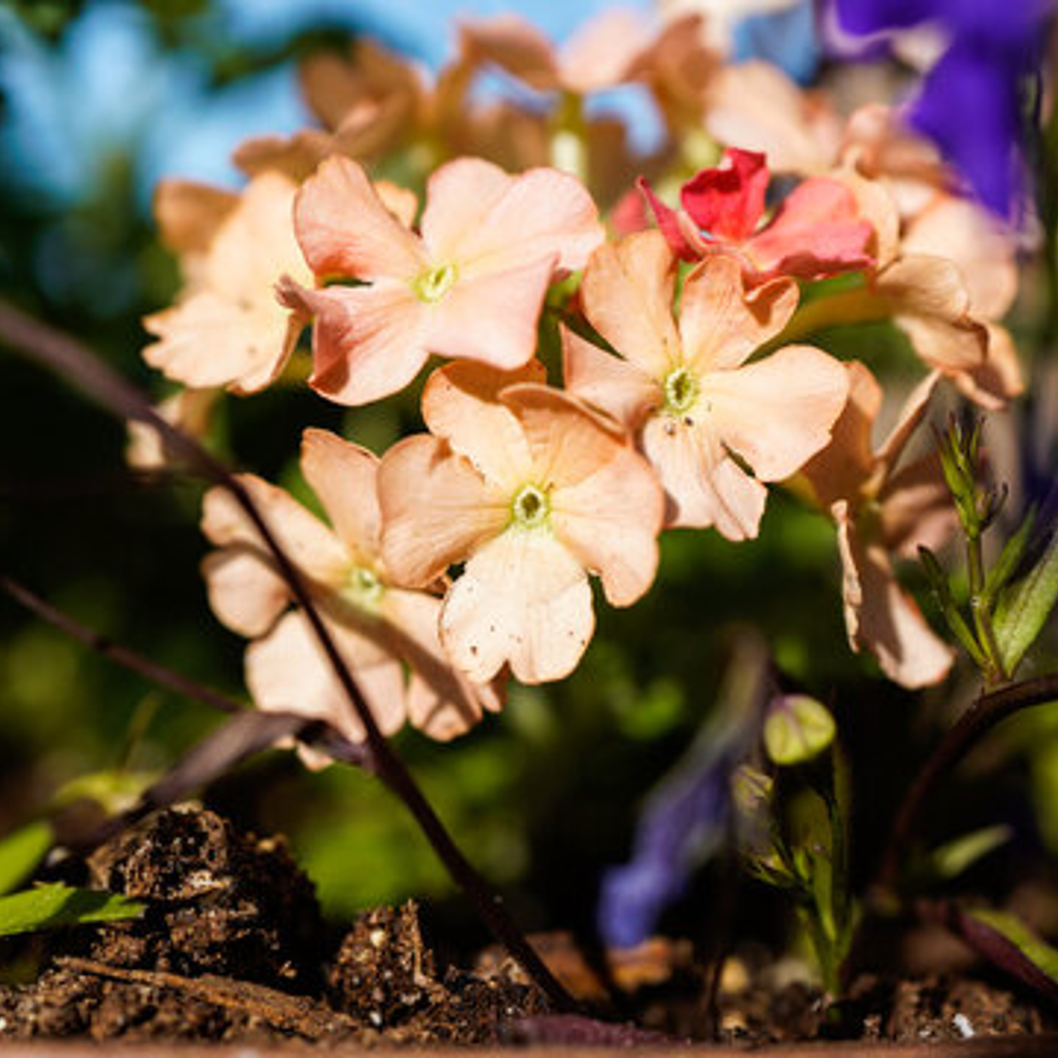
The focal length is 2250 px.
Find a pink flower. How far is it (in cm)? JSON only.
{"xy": [433, 271], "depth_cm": 17.7}
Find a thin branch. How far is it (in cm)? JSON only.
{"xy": [292, 577], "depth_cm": 16.2}
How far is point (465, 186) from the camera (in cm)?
17.7
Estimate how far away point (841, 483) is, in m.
0.181
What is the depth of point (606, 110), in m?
0.228
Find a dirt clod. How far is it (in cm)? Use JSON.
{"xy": [210, 903], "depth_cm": 17.5}
